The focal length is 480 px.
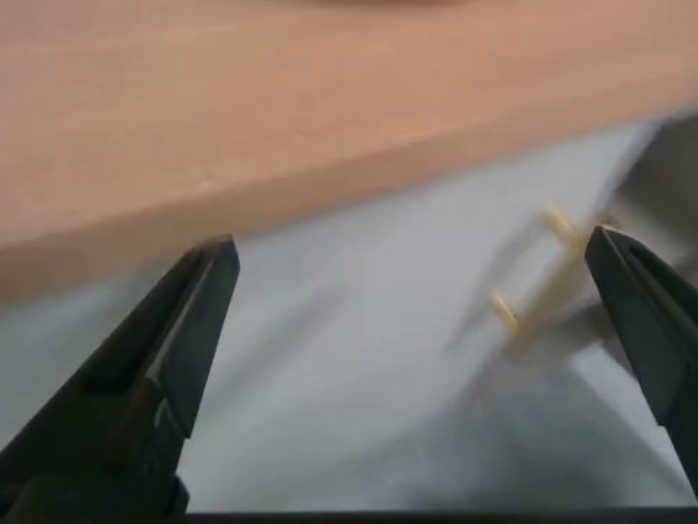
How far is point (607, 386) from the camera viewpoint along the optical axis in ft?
2.828

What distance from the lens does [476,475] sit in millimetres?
822

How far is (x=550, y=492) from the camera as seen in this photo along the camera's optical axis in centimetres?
80.2

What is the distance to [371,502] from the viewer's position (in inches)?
30.52

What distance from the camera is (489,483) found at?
816 millimetres

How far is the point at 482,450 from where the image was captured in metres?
0.844

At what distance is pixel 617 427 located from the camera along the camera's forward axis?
0.868 metres

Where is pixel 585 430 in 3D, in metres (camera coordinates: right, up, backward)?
(0.450, -0.320, -0.864)

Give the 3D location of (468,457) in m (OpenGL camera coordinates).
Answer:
(0.218, -0.354, -0.837)

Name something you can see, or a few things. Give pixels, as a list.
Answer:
- counter (207, 101)
- blurred brass handle (551, 299)

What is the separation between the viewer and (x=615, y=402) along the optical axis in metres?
0.856

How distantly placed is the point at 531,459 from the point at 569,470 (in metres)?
0.071
